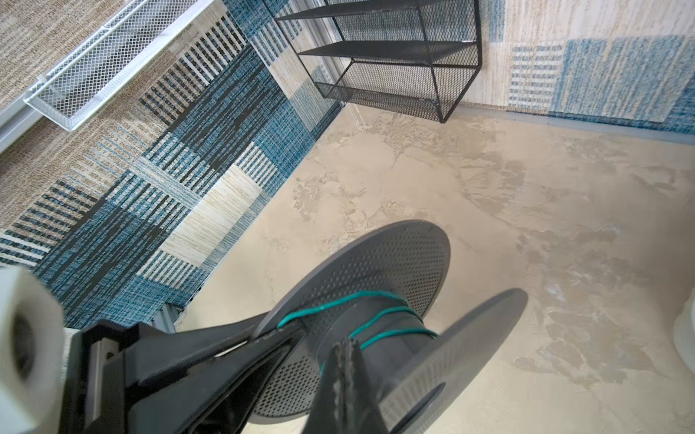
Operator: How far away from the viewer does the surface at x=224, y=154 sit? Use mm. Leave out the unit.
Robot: 599
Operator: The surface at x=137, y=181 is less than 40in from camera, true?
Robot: Yes
